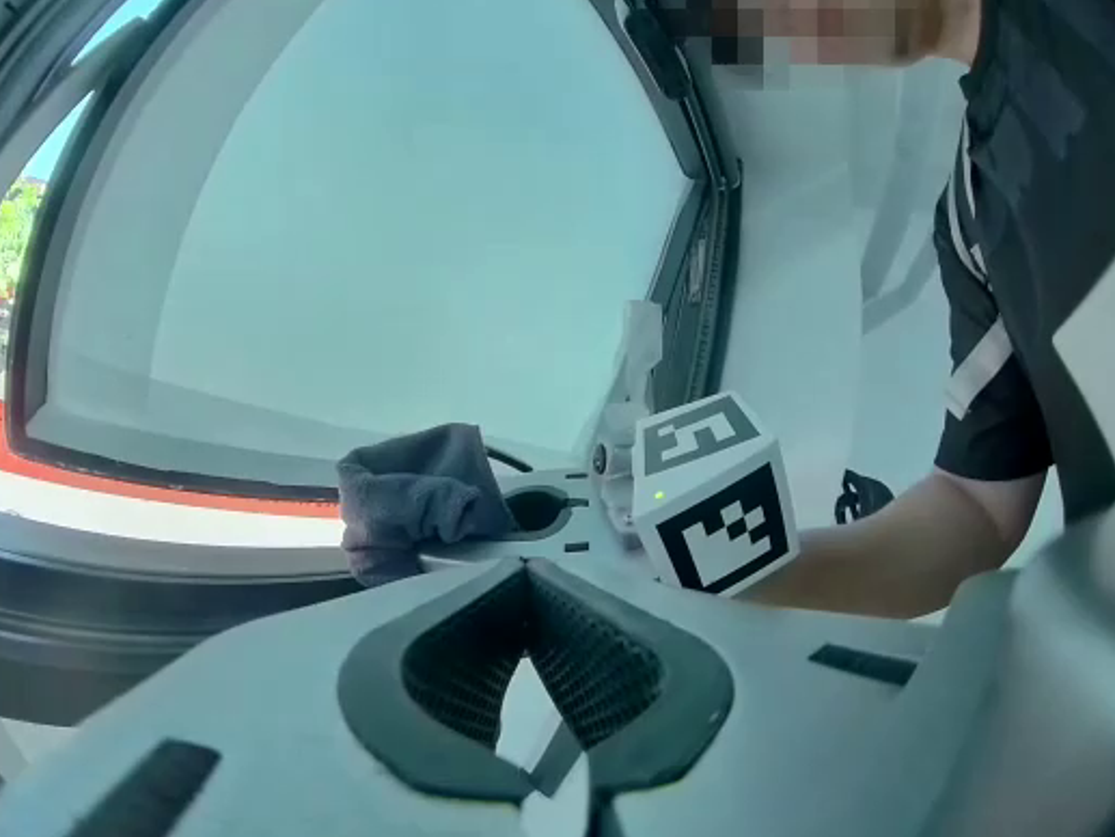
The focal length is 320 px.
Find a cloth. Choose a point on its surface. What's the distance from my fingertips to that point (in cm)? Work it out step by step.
Where the fingertips would meet: pixel (541, 549), depth: about 11.0 cm
Cloth: pixel (417, 492), depth: about 16.0 cm
Forward = object depth - fingertip depth = 16.0 - 11.0 = 5.0 cm
Right of the fingertips: about -6.0 cm
Down from the fingertips: about -0.6 cm
Straight-line distance = sqrt(forward^2 + right^2 + down^2) = sqrt(5.0^2 + (-6.0)^2 + (-0.6)^2) = 7.8 cm
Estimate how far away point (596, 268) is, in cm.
51.3
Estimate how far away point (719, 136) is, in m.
0.494
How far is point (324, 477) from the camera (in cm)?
28.0
